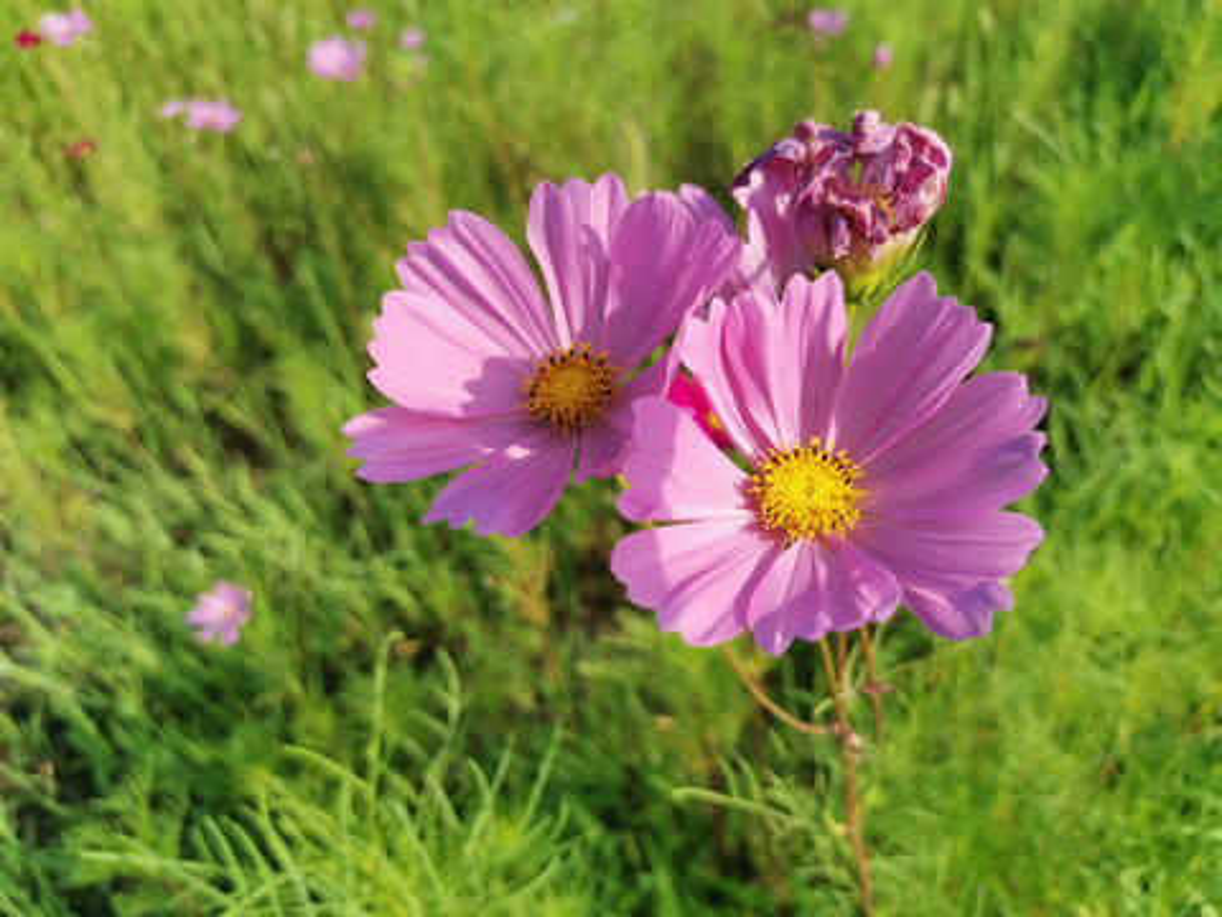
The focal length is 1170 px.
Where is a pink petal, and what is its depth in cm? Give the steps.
Location: (426, 441)
Edge pixels: (350, 449), (535, 429)
Apparent size = √((535 − 350)² + (449 − 429)²) = 186 px
Physical size ≈ 3.2 cm
Depth = focal length × physical size ÷ apparent size = 1170 × 3.2 ÷ 186 = 20.1 cm
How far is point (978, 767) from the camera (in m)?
0.282
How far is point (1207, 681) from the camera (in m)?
0.277
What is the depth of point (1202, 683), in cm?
27.5
